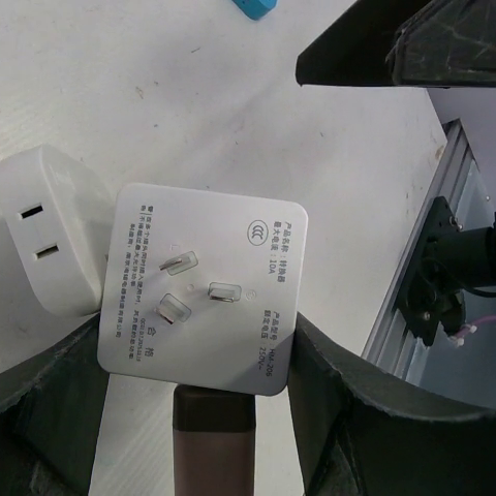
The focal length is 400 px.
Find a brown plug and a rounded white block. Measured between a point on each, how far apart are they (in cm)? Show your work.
Brown plug: pixel (214, 439), depth ≈ 12.3 cm
Rounded white block: pixel (51, 242), depth ≈ 11.5 cm
Difference across the image ≈ 7.6 cm
Depth difference = 12.3 - 11.5 = 0.8 cm
Straight-line distance = √(difference across the image² + depth difference²) = √(7.6² + 0.8²) = 7.6 cm
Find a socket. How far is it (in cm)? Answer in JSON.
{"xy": [202, 295], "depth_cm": 12.1}
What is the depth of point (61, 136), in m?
0.194
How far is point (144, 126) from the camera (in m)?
0.228
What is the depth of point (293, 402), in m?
0.129
